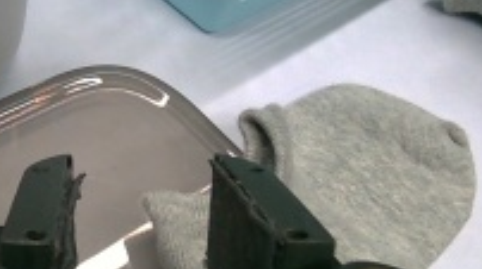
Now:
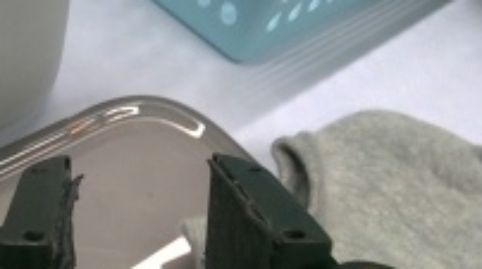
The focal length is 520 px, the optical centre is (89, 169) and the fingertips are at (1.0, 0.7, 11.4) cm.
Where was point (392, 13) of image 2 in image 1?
out of view
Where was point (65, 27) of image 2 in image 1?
out of view
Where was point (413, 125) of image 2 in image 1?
[384, 99]
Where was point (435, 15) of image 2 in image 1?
out of view
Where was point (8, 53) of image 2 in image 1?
out of view
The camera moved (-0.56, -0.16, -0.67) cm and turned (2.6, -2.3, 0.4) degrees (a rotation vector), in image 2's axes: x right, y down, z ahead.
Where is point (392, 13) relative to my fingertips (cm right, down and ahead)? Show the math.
Match in image 1: out of view, so can't triangulate
Depth ≈ 27.8 cm
Right of the camera ≈ 16.4 cm
Down from the camera ≈ -8.5 cm
From the fingertips = (right, down, depth) - fingertips = (16.4, -8.5, 27.8) - (1.0, 0.7, 11.4) = (15.4, -9.2, 16.4) cm
Is that point where the fingertips would close? no
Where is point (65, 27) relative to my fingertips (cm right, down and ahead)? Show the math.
Match in image 1: out of view, so can't triangulate
Depth ≈ 18.4 cm
Right of the camera = (x - centre x) × depth / focal length = (65 - 89) × 18.4 / 520 = -0.8 cm
Down from the camera = (y - centre y) × depth / focal length = (27 - 169) × 18.4 / 520 = -5.0 cm
From the fingertips = (right, down, depth) - fingertips = (-0.8, -5.0, 18.4) - (1.0, 0.7, 11.4) = (-1.8, -5.7, 7.0) cm
Is that point where the fingertips would close? no
